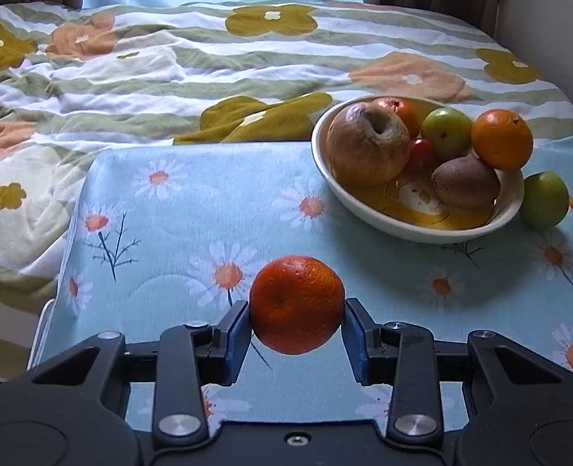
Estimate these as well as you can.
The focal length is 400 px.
Depth-wise, of the spot at pixel (124, 273) and the tangerine @ (296, 303), the nearer is the tangerine @ (296, 303).
Between the spot at pixel (102, 22) and the spot at pixel (356, 407), the one closer to the camera is the spot at pixel (356, 407).
Of the two, the spot at pixel (451, 395) and the spot at pixel (3, 205), the one nearest the camera is the spot at pixel (451, 395).
The distance between the lens and the spot at pixel (343, 122) is 0.31 m.
The spot at pixel (511, 248) appears at a camera distance of 0.32 m.
